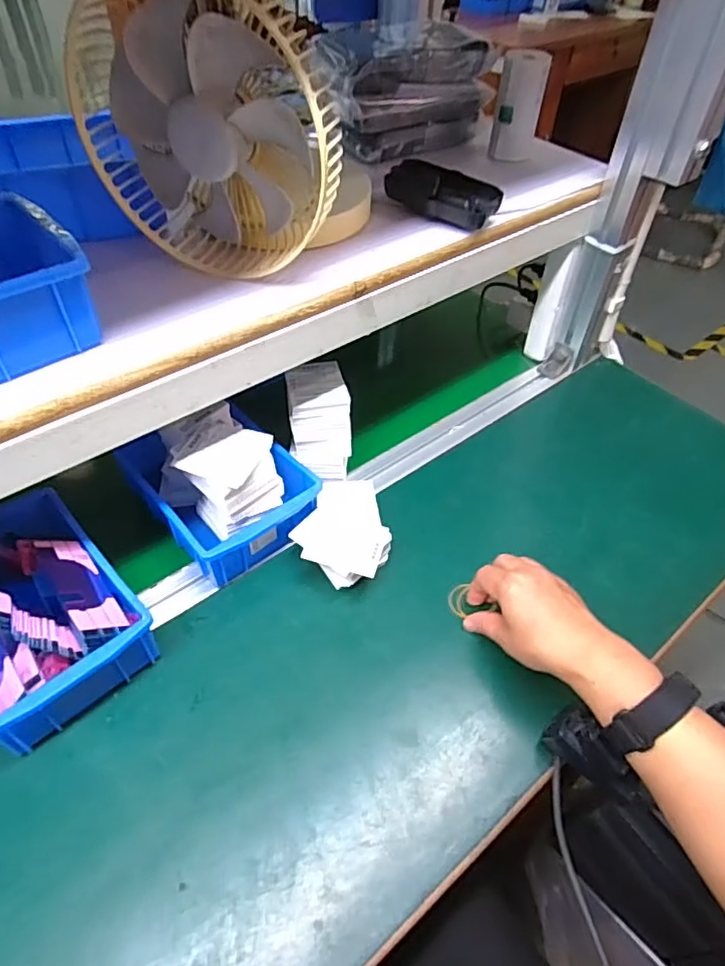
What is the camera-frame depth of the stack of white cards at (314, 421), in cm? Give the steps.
Opposite edges: (315, 362), (325, 482)
Physical size across the line of sight ≈ 12.5 cm
Size in pixels = √((325 − 315)² + (482 − 362)²) = 120 px
Focal length ≈ 570 px
Distance from the camera = focal length × physical size / size in pixels = 570 × 12.5 / 120 = 59.4 cm
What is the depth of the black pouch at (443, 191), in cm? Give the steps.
Opposite edges: (384, 176), (498, 211)
Physical size across the line of sight ≈ 11.3 cm
Size in pixels = √((498 − 384)² + (211 − 176)²) = 119 px
Distance from the camera = focal length × physical size / size in pixels = 570 × 11.3 / 119 = 54.1 cm
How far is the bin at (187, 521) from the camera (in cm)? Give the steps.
Opposite edges: (151, 433), (255, 567)
Physical size across the line of sight ≈ 16.4 cm
Size in pixels = √((255 − 151)² + (567 − 433)²) = 170 px
Distance from the camera = focal length × physical size / size in pixels = 570 × 16.4 / 170 = 55.0 cm
